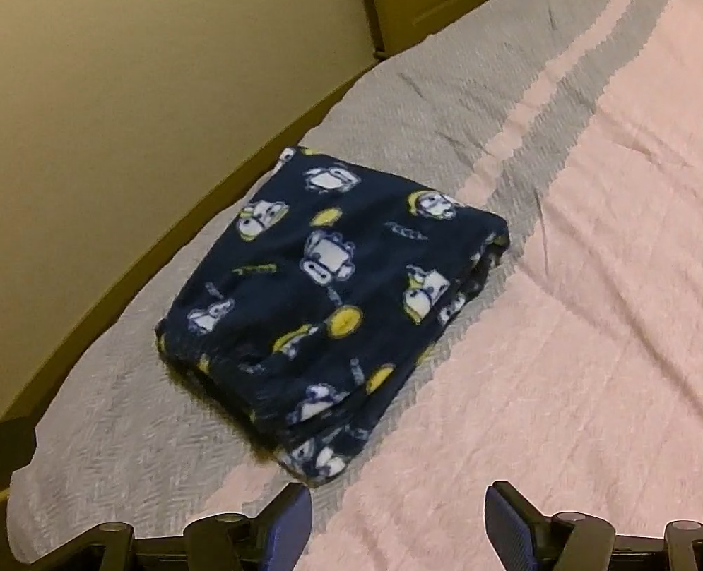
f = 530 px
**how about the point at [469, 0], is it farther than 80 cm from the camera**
yes

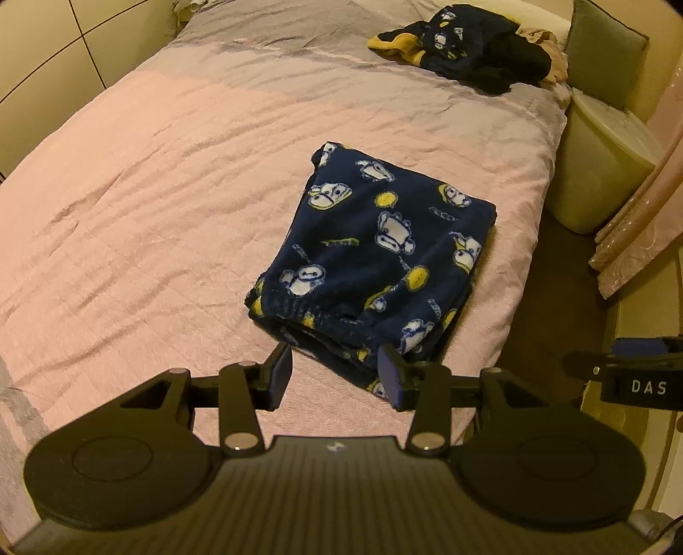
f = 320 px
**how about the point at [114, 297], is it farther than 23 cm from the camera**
yes

